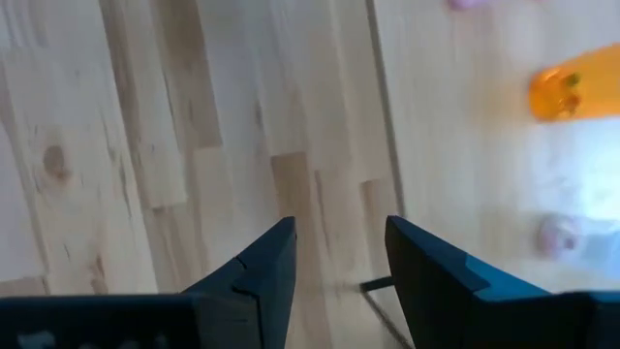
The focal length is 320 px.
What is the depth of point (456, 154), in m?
0.207
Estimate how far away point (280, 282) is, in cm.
7.6
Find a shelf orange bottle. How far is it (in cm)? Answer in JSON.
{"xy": [575, 87], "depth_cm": 20.2}
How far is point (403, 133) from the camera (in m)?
0.199
